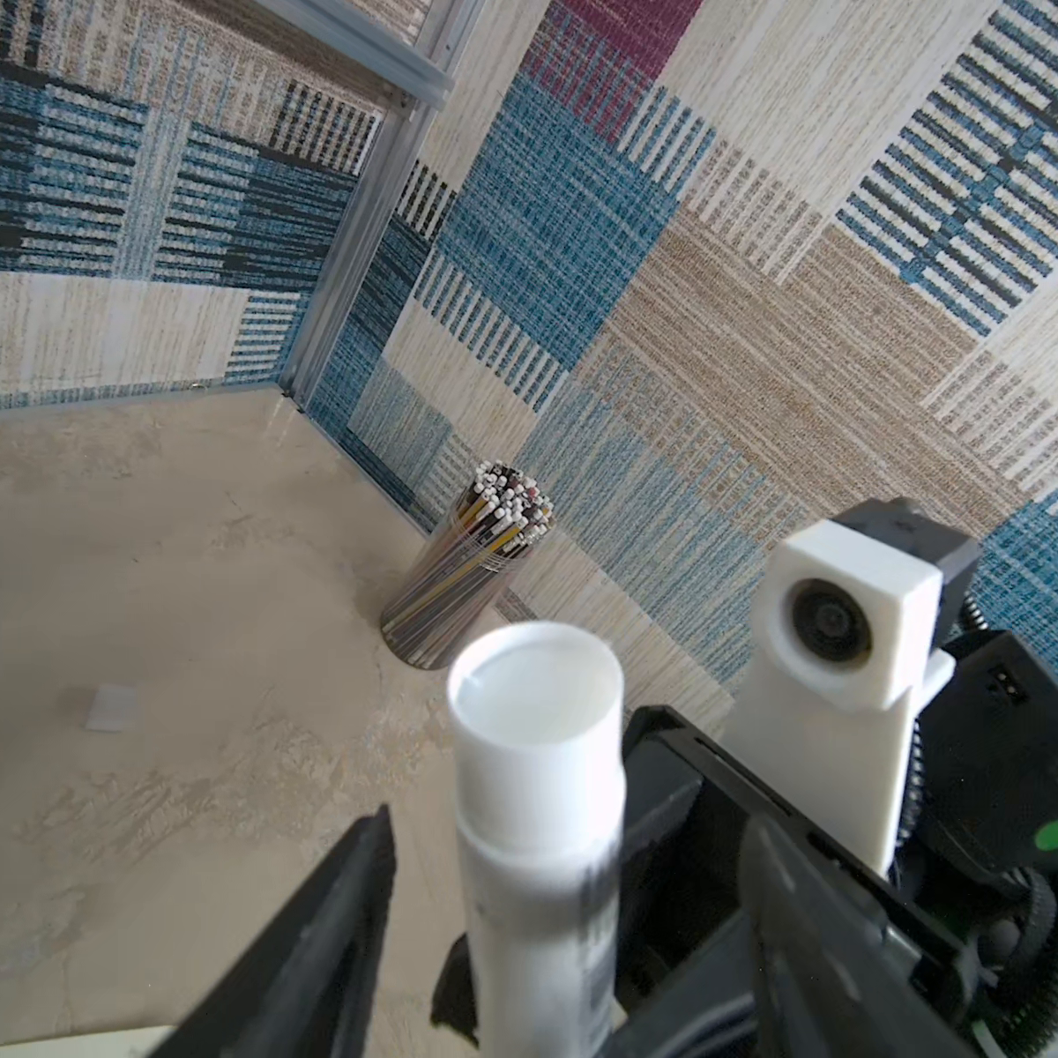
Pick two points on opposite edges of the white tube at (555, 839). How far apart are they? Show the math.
Actual span ≈ 2.3 cm
Endpoints: (459, 841), (619, 838)
Apparent span = √((619 - 459)² + (841 - 838)²) = 160 px
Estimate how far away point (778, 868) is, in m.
0.079
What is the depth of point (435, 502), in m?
0.770
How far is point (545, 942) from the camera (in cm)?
8.7
